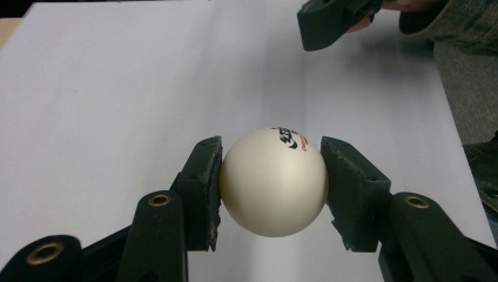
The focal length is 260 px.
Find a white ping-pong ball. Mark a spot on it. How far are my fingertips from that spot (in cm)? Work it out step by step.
Where the fingertips would meet: at (270, 158), depth ≈ 11.4 cm
White ping-pong ball: at (274, 181), depth ≈ 6.8 cm
Ahead = object depth − fingertip depth = 6.8 − 11.4 = -4.6 cm
Right of the fingertips ≈ -0.3 cm
Down from the fingertips ≈ 0.3 cm
Total distance = √(ahead² + right² + down²) = √((-4.6)² + (-0.3)² + 0.3²) = 4.6 cm
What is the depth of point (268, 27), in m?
0.294
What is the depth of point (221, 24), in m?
0.304
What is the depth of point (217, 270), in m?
0.186
